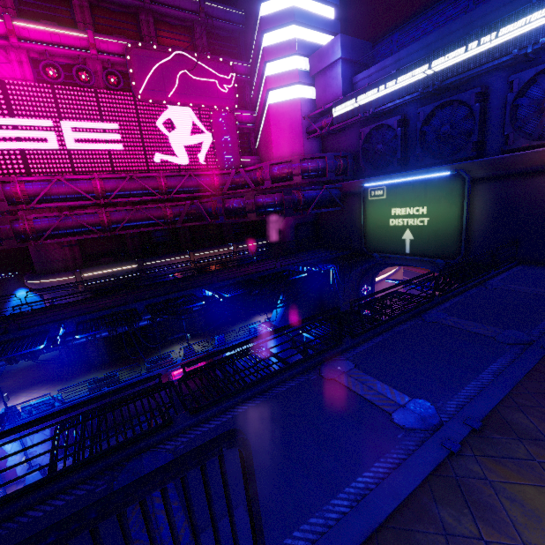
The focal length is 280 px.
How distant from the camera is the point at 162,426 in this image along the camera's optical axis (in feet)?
19.7

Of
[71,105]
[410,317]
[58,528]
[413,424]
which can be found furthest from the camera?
[71,105]

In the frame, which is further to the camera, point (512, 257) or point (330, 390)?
point (512, 257)

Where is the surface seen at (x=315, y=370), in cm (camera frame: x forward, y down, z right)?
(782, 274, 119)

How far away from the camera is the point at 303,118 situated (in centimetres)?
2879

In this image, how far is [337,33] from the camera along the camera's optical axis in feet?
97.2

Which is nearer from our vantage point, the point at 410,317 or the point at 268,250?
the point at 410,317

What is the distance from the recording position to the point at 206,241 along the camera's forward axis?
103ft

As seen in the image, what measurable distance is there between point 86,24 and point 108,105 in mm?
6707

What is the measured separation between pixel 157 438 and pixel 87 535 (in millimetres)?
1743

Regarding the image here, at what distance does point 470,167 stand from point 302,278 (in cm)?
1429

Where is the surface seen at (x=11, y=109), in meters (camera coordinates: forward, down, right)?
(20.31, -11.72, -18.80)

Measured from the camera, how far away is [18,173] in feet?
68.9

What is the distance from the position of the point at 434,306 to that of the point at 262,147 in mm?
26597

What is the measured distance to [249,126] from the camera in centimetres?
3155

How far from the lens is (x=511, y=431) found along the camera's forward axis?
517 centimetres

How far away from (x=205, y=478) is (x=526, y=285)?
15.8m

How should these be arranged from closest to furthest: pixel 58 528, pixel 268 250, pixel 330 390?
pixel 58 528
pixel 330 390
pixel 268 250

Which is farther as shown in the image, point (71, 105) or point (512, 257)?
point (71, 105)

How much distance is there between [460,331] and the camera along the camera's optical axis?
30.1 ft

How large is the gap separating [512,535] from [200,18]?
1490 inches

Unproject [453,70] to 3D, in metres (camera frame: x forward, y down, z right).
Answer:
(17.33, -12.22, 10.95)

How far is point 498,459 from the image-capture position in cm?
466
